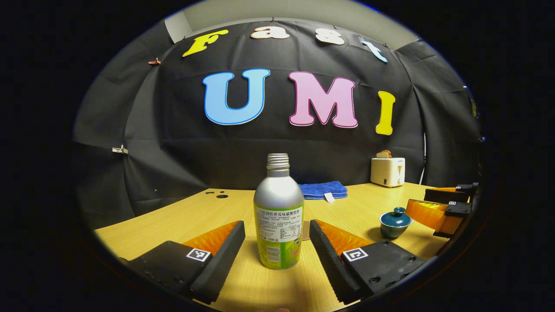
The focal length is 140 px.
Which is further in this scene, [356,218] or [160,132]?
[160,132]

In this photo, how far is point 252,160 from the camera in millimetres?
461

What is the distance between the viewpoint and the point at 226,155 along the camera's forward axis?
45.1 cm

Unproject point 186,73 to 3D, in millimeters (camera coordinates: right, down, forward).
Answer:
(-371, -397, 370)

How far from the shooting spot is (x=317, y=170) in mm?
481

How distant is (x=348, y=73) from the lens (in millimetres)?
399

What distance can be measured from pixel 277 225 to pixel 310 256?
102 millimetres

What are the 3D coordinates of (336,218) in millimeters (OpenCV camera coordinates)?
(130, 148, 257)

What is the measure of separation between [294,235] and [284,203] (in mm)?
44

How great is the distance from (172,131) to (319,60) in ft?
2.099

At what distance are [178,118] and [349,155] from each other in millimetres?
667

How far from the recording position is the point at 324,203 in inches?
13.80

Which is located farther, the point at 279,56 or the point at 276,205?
the point at 279,56

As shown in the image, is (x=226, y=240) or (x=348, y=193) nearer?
(x=226, y=240)

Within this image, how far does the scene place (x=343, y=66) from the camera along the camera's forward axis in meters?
0.392

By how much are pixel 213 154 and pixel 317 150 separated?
0.363 metres

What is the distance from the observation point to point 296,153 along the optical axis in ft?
1.522

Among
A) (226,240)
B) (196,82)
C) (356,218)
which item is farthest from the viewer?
(196,82)

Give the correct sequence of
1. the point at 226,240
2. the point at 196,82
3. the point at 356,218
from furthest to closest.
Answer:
the point at 196,82 > the point at 356,218 > the point at 226,240

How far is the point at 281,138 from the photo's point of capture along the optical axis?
448mm

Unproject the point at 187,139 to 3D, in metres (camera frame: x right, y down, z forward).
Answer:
(-0.322, -0.076, 0.422)

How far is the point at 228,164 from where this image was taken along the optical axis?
0.461 meters

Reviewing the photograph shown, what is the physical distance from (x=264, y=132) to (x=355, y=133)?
341 mm
